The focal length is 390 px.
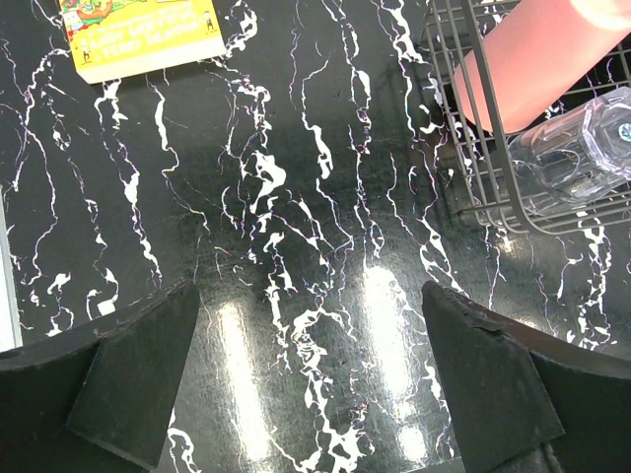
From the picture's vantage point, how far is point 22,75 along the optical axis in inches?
13.75

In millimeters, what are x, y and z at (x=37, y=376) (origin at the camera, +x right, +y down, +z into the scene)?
(-47, 23, 63)

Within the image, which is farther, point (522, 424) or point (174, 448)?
point (174, 448)

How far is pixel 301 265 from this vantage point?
1.152 feet

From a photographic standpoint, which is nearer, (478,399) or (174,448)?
(478,399)

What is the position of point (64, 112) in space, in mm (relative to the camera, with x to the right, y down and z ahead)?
(-232, -117, 349)

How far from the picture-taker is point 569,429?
0.07 m

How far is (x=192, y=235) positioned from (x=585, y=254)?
1.238 feet

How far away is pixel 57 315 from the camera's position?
330mm

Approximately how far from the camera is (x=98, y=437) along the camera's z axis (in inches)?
3.20

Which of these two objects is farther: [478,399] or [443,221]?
[443,221]

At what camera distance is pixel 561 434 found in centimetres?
6.7

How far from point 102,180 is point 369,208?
0.24 metres

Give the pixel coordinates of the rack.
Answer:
[473, 168]

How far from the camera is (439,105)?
0.38 metres

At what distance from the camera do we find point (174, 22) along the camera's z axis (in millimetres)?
341

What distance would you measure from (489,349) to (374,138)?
30.3 centimetres

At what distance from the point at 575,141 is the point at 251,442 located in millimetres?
350
